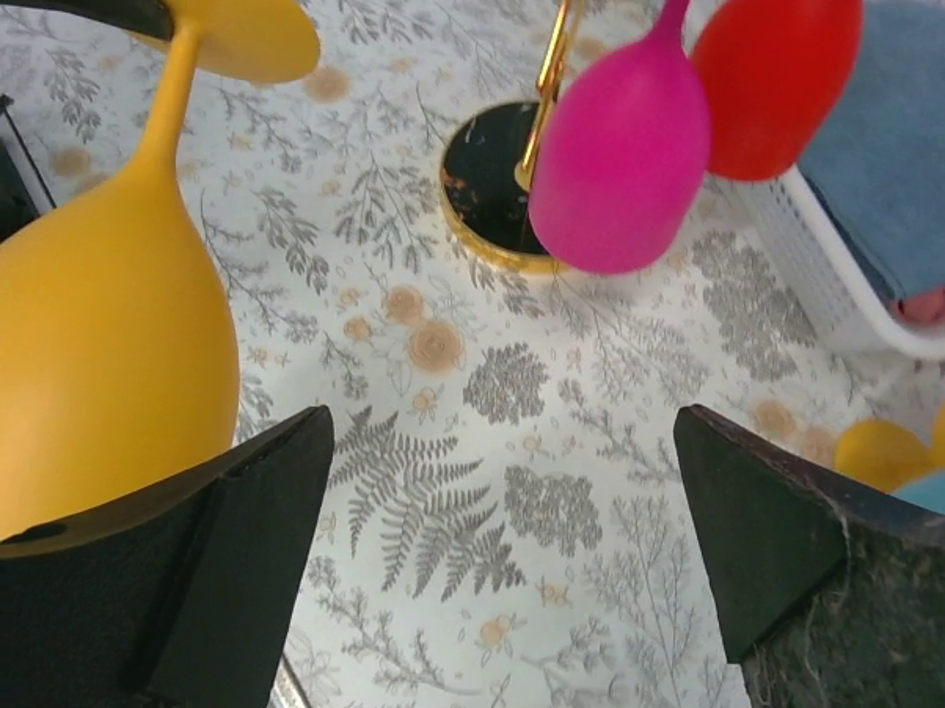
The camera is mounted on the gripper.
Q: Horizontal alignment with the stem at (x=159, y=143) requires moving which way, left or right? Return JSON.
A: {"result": "left"}
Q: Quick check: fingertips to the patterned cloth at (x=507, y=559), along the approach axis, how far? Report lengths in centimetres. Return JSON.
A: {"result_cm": 6.3}
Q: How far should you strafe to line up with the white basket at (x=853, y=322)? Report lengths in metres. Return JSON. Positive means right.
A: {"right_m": 0.229}
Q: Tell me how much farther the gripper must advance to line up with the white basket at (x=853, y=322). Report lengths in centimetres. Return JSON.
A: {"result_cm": 18.7}
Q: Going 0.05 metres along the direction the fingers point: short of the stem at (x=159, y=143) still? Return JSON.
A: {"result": true}
